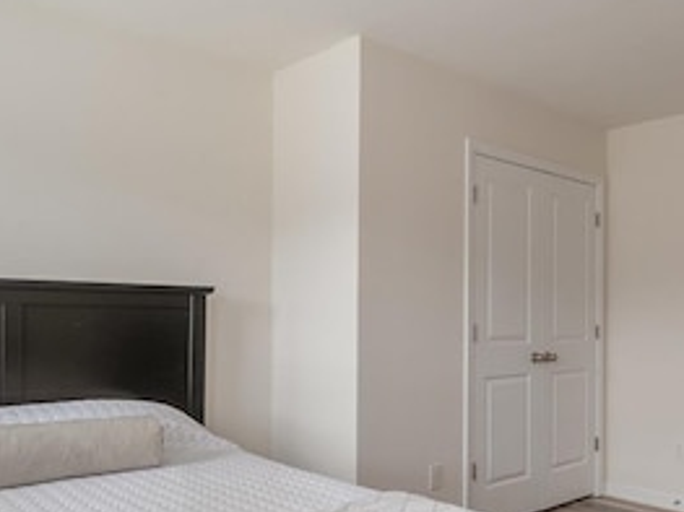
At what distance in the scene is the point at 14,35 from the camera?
3.02m

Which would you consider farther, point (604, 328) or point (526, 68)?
point (604, 328)

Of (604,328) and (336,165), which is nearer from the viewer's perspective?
(336,165)

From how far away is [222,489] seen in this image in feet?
6.72

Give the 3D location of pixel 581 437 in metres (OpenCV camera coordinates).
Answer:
(1.47, 1.12, 4.01)

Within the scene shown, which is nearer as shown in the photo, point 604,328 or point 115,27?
point 115,27

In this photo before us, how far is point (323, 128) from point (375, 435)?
144 cm

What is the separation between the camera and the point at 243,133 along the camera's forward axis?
3606 millimetres

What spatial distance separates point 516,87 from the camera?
12.2ft

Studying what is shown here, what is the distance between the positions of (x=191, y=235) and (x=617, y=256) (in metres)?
2.58

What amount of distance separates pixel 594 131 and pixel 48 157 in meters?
3.04

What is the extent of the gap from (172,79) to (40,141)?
668 mm

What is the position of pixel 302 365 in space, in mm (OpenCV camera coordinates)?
(-173, 538, 3367)

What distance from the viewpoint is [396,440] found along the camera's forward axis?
10.3ft

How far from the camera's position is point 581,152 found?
4.19 m

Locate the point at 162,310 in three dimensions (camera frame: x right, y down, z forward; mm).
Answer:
(-757, 254, 3139)

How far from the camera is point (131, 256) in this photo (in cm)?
319

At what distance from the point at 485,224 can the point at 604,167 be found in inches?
49.5

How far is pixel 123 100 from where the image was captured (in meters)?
3.25

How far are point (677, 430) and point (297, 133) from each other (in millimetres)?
2722

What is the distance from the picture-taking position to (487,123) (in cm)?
368
